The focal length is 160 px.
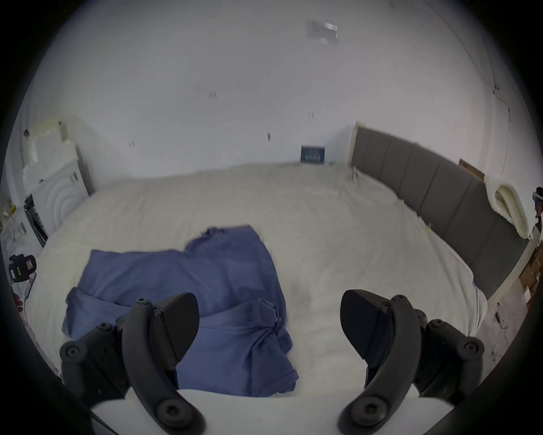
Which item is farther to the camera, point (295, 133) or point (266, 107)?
point (295, 133)

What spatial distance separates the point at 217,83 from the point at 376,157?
1018 millimetres

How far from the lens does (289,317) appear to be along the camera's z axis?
27.8 centimetres

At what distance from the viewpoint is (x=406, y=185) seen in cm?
55.7

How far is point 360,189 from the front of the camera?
69.9cm

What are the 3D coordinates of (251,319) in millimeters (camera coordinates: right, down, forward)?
(-37, 185, 254)

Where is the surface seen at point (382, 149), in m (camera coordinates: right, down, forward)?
(0.597, -0.365, 0.681)

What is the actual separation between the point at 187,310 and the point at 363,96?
1.39 m

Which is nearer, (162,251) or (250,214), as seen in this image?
(162,251)

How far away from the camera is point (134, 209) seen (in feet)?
1.86

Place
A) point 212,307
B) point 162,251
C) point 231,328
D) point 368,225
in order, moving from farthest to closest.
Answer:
point 368,225 > point 162,251 > point 212,307 > point 231,328

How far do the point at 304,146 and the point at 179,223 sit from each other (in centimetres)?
90.5

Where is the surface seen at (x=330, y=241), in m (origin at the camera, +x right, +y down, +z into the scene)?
(0.171, 0.069, 0.443)

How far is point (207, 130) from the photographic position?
862mm

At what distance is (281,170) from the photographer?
89.9 centimetres

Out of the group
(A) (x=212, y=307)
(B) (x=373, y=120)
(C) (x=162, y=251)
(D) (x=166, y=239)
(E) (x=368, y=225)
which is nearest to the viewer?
(A) (x=212, y=307)

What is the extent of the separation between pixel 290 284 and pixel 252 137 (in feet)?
2.97

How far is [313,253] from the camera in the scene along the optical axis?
411 millimetres

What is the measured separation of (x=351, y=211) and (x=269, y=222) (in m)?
0.32

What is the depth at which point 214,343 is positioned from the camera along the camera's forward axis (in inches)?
8.72

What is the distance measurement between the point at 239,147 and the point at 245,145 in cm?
3.5

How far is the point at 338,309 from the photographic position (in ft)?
0.94

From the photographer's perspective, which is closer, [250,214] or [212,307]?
[212,307]
